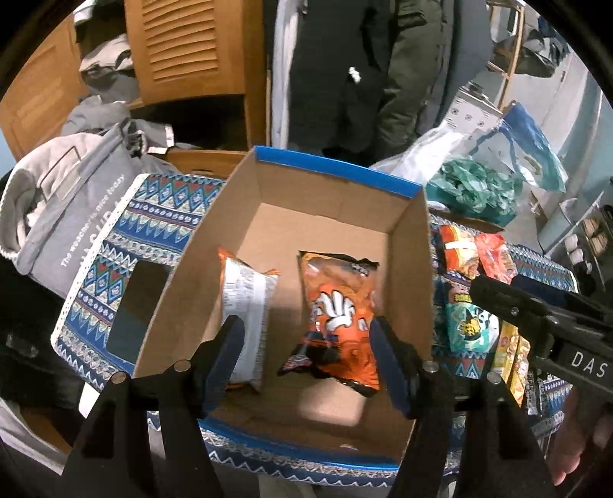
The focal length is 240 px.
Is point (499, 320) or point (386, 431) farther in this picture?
point (499, 320)

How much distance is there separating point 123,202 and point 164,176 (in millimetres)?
102

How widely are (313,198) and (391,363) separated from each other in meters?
0.281

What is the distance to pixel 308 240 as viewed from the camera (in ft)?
1.117

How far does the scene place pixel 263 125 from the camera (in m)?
0.647

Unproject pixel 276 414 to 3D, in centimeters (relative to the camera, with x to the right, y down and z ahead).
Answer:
(-3.3, 17.6, 22.0)

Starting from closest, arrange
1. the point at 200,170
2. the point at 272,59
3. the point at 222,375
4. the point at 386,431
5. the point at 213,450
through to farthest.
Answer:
1. the point at 222,375
2. the point at 386,431
3. the point at 213,450
4. the point at 272,59
5. the point at 200,170

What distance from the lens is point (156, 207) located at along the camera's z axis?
0.362 metres

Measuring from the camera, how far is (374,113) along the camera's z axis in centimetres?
44.3

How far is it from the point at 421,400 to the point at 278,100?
2.100 ft

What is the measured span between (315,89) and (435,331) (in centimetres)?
50.1

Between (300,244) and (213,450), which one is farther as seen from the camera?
(300,244)

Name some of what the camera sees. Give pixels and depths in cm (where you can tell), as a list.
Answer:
- orange chip bag [337,306]: 21.9 cm
- white-backed snack bag [245,306]: 22.8 cm
- grey fabric bag [77,214]
- open cardboard box [337,172]: 27.9 cm

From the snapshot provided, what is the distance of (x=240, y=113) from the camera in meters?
0.593

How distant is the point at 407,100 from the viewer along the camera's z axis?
0.368m

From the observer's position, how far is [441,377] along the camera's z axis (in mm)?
64

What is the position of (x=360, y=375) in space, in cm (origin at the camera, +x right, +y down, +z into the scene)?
(5.4, 11.6, 20.7)

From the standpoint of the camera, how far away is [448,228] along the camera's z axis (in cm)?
30.8
